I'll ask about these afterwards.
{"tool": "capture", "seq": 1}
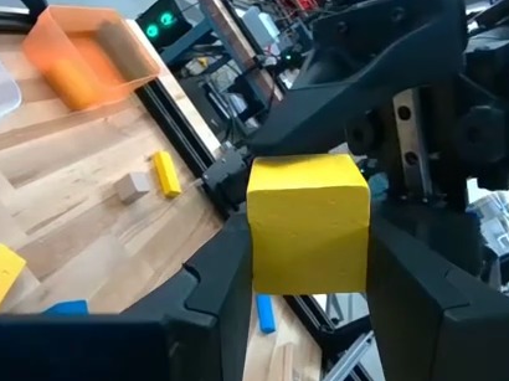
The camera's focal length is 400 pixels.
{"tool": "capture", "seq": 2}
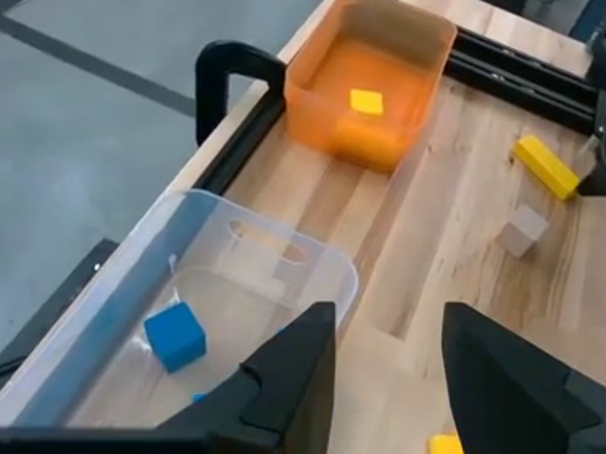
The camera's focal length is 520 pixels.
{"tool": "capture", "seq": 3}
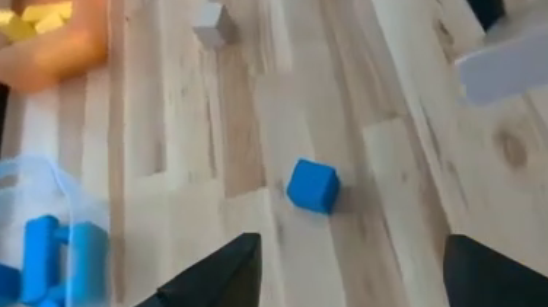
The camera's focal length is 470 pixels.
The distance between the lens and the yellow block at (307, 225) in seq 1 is 0.097 metres.
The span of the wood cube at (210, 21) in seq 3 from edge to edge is 0.039 metres.
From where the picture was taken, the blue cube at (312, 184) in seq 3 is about 0.361 metres away.
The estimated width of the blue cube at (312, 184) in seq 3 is 0.039 metres.
